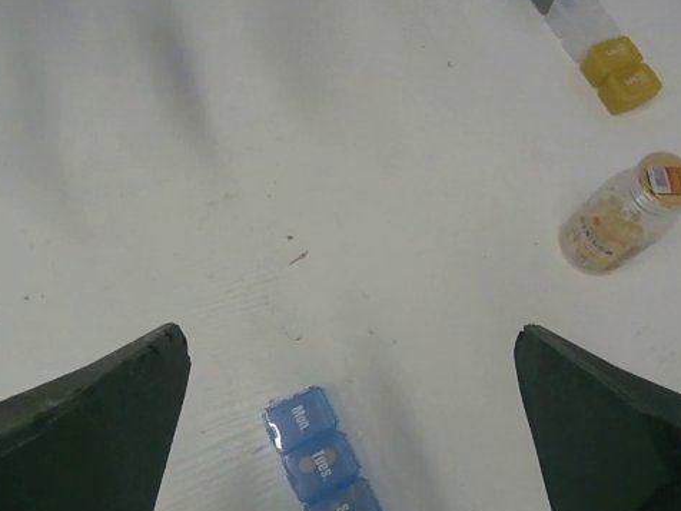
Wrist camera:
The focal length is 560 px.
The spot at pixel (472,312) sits 37.8 centimetres from the camera.
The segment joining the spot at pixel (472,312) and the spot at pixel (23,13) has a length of 41.1 centimetres.
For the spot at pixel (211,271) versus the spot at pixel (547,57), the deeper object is the spot at pixel (547,57).
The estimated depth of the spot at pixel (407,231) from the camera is 39.9 centimetres.
